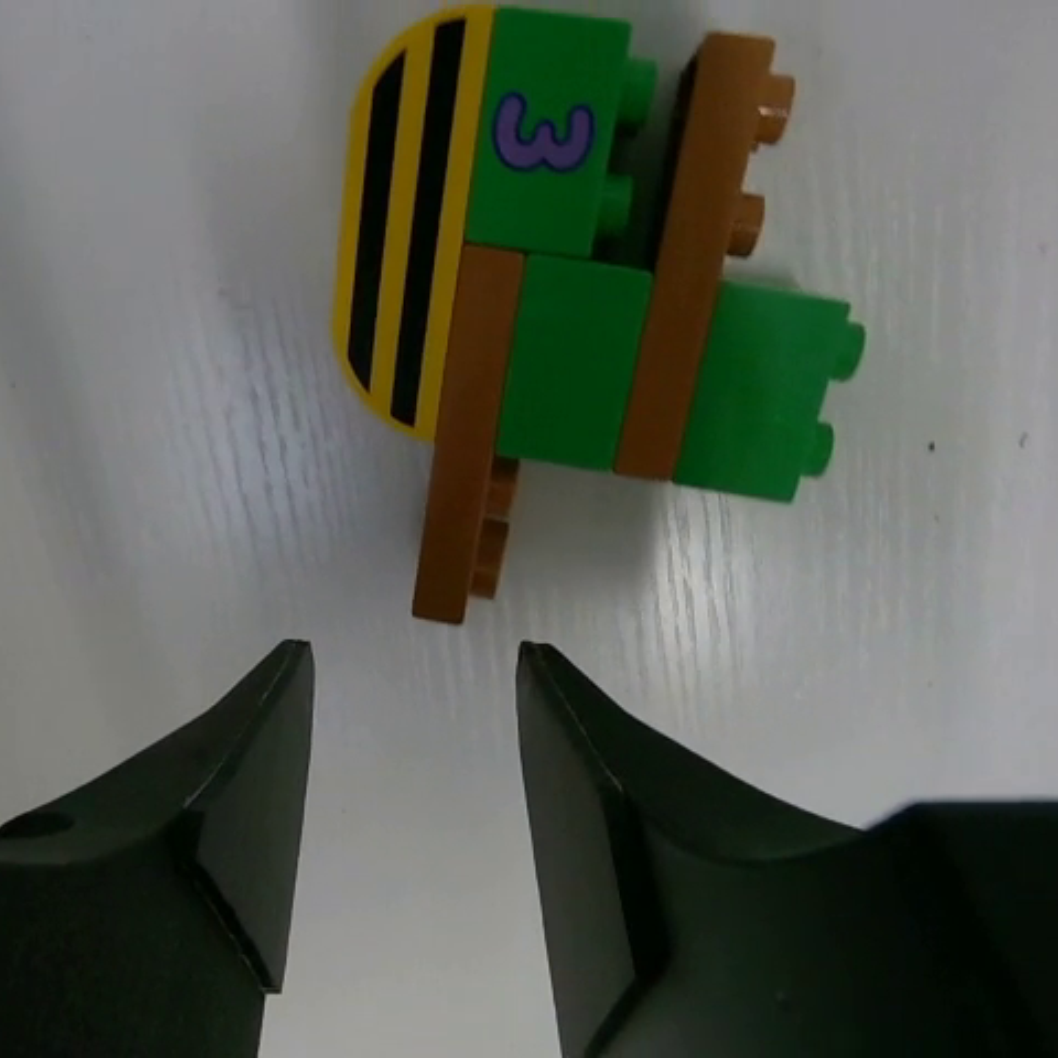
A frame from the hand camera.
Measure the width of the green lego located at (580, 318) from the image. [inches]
Just about 0.7 in.
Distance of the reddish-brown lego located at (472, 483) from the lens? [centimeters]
The reddish-brown lego located at (472, 483) sits about 13.9 cm away.
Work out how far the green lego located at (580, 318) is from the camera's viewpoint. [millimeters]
It's 128 mm away.
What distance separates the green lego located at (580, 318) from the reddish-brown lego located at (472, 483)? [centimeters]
It's about 3.0 cm.
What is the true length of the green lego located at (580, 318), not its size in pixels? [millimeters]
Around 30 mm, longest side.
